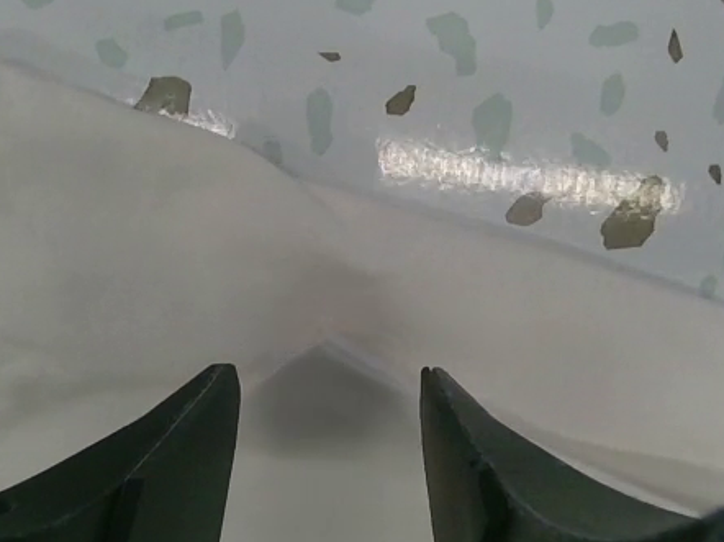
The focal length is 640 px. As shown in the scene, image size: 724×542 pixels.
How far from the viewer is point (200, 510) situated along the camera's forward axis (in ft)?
0.36

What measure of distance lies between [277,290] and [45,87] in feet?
0.28

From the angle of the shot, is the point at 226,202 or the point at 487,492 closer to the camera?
the point at 487,492

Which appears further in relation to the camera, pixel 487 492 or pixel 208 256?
pixel 208 256

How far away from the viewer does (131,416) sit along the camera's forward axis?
0.617 ft

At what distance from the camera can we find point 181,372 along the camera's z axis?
0.608ft

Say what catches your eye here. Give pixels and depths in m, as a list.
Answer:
- white cloth (123,252): 0.179 m

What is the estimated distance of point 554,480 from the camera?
8.2 cm

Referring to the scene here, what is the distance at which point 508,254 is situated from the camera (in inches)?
7.42

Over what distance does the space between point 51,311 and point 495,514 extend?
152 mm

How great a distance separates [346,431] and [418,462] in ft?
0.08

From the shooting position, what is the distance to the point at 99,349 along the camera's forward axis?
7.19 inches

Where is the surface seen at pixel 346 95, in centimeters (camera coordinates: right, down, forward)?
(-0.4, -4.9, 18.0)

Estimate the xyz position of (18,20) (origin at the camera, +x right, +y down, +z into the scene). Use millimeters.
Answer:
(-94, -69, 174)

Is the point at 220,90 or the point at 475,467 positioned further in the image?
the point at 220,90

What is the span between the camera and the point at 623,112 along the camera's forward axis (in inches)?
7.26

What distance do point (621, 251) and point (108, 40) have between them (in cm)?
15.9

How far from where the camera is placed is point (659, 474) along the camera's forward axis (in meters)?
0.20
